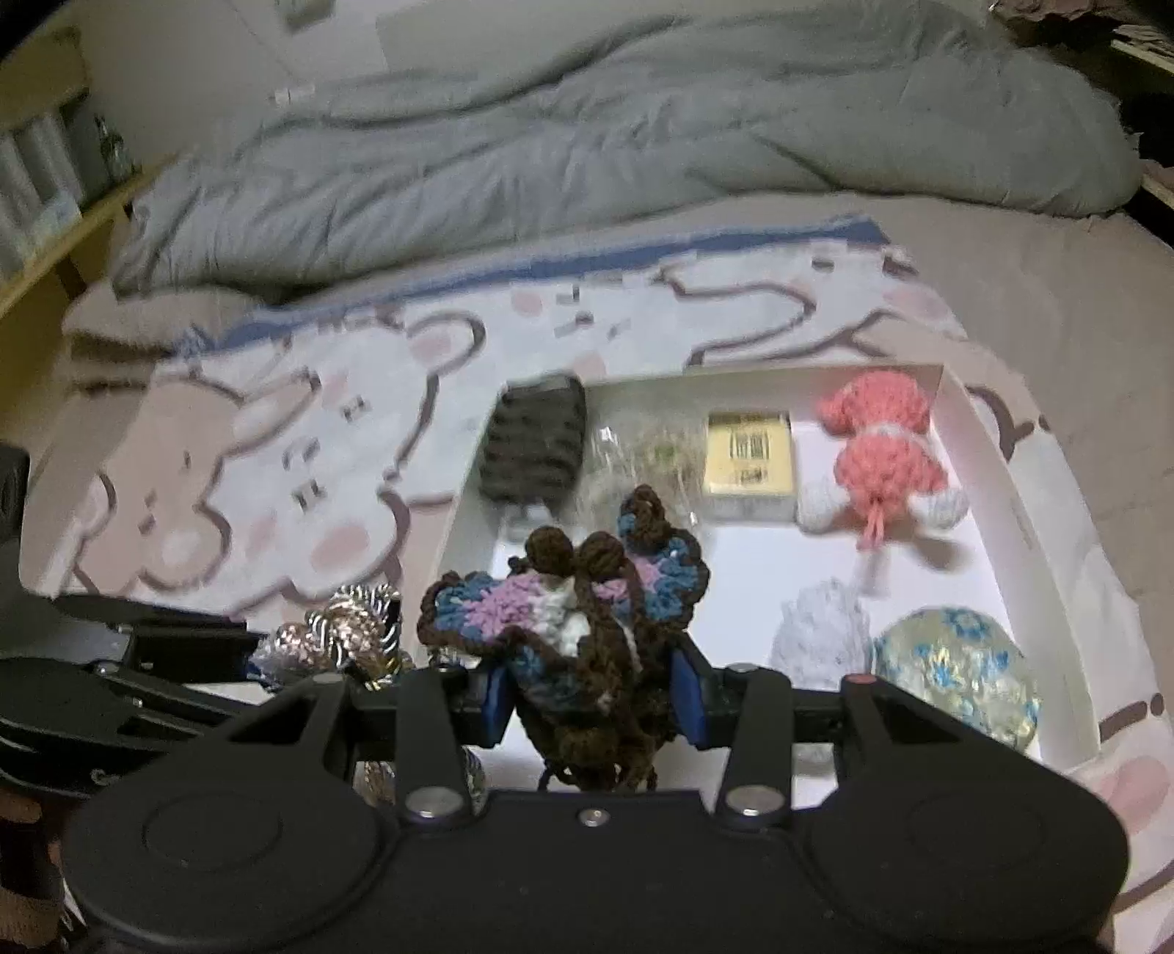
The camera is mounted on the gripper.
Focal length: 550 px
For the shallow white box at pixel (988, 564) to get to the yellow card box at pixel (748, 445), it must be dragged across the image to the left.
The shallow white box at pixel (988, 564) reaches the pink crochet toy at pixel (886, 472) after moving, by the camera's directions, 0.08 m to the left, 0.05 m up and 0.00 m forward.
